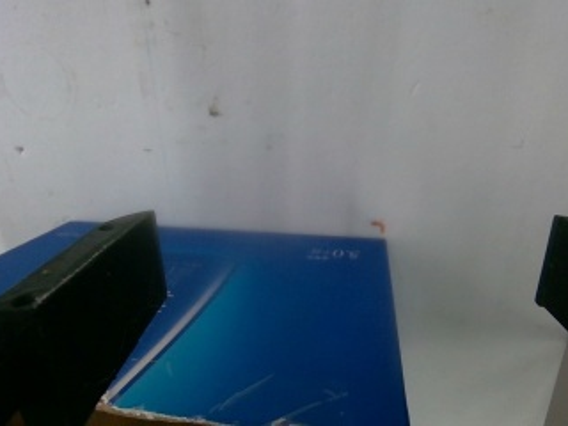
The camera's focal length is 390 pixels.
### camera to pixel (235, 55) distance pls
245 mm

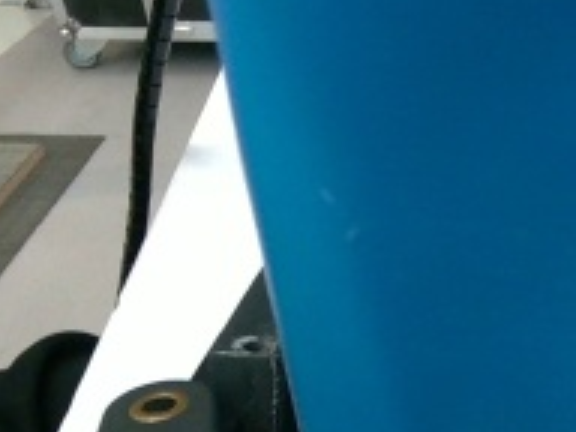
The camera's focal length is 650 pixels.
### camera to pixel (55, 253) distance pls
1438 mm

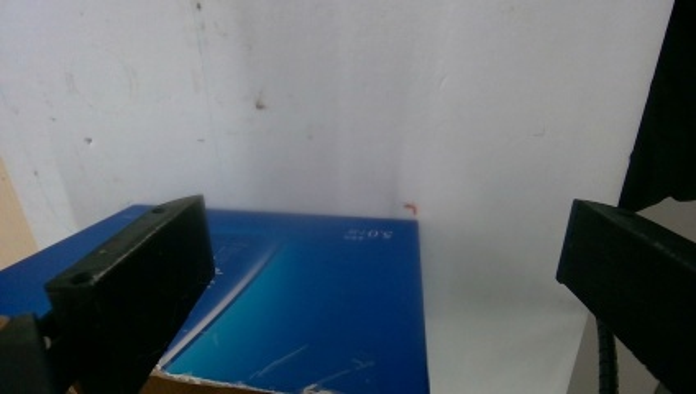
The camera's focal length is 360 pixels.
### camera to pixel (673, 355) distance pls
63 mm

